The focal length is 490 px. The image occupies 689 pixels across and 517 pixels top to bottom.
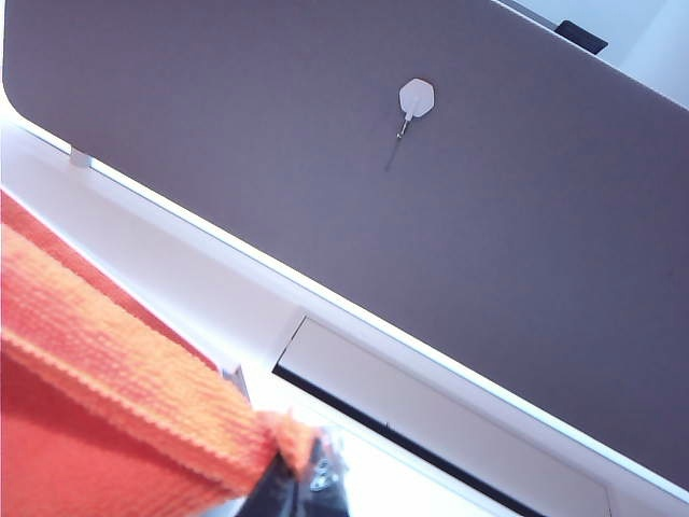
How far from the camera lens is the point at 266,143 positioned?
1.595 feet

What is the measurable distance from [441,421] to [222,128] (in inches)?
14.52

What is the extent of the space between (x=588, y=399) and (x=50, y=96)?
662mm

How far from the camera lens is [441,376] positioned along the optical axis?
55.1cm

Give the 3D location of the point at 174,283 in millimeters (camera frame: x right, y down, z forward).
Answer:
(-175, 27, 489)

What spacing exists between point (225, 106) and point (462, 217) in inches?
9.98

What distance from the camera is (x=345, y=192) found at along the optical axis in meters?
0.488

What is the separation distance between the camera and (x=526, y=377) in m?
0.535

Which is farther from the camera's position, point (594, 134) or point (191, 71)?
point (191, 71)

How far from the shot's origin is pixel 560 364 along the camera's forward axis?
0.514 m

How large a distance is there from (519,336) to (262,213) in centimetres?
30.1

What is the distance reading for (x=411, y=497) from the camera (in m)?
0.415

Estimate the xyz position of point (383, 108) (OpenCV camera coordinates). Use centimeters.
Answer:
(3.0, -13.3, 43.8)

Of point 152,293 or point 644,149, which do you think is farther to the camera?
point 152,293

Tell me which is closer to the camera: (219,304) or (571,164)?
(571,164)

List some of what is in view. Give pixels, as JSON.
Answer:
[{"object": "cloth", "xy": [98, 409]}]

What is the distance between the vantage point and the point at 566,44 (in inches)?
14.88

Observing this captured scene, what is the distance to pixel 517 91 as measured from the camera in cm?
40.2
